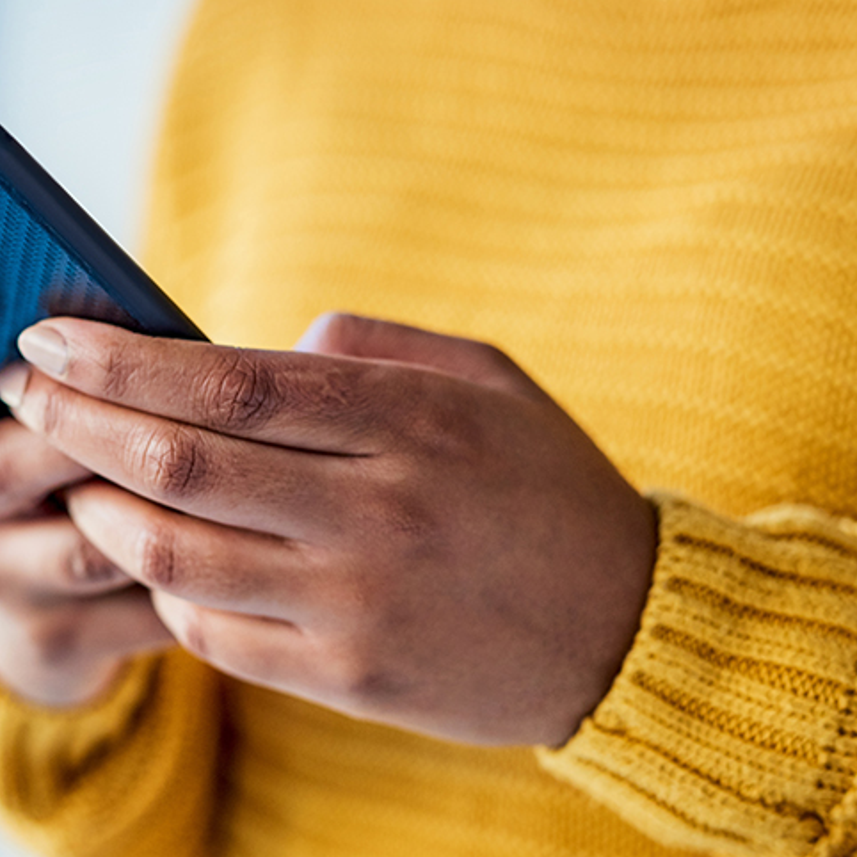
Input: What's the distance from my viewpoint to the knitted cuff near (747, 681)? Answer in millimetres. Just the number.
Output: 333
